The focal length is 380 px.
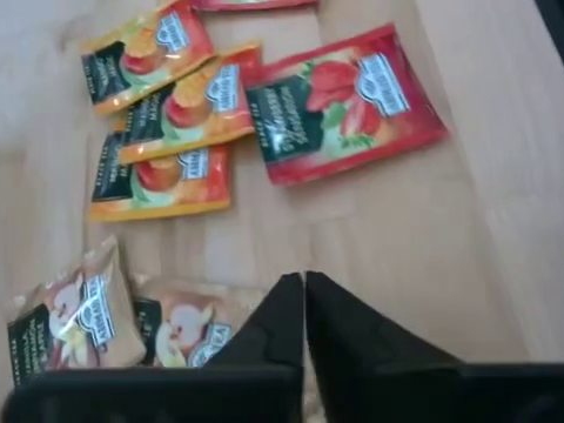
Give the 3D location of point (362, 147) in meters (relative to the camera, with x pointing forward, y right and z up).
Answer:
(0.164, 0.034, 0.027)

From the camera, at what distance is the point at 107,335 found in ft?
0.55

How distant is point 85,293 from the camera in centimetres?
17.8

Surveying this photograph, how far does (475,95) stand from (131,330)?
0.586 feet

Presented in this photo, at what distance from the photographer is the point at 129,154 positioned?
0.627 feet

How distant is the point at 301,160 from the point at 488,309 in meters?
0.09

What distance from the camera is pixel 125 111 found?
0.21 m

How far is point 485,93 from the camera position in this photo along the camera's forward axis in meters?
0.16

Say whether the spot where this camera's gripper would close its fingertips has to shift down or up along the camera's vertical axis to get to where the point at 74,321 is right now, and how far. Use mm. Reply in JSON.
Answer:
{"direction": "down", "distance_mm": 32}

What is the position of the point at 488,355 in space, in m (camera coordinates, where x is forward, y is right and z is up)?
(0.133, 0.071, -0.050)

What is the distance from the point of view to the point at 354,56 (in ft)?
0.59

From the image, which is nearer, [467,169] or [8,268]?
[467,169]

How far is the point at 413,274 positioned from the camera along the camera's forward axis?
0.484 feet

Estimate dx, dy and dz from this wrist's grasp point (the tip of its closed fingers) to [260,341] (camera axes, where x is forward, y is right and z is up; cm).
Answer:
(-4.4, -0.8, -0.2)

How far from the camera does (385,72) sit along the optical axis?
172 mm

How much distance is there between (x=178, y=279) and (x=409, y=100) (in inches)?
5.06

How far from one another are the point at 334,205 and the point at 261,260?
0.04 meters

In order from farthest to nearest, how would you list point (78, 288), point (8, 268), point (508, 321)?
point (8, 268) → point (78, 288) → point (508, 321)

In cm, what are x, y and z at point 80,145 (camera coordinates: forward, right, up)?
(21.6, -11.8, 3.9)

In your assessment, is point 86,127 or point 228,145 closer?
point 228,145

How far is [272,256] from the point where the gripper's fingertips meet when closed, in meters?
0.06

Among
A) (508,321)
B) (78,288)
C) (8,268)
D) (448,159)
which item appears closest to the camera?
(508,321)

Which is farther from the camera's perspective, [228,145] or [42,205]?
[42,205]

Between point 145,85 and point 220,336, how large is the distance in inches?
5.54

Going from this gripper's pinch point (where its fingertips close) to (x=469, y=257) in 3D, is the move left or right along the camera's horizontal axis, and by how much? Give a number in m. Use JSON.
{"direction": "right", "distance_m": 0.065}

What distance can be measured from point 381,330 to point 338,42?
0.506ft

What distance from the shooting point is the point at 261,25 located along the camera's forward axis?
0.21m
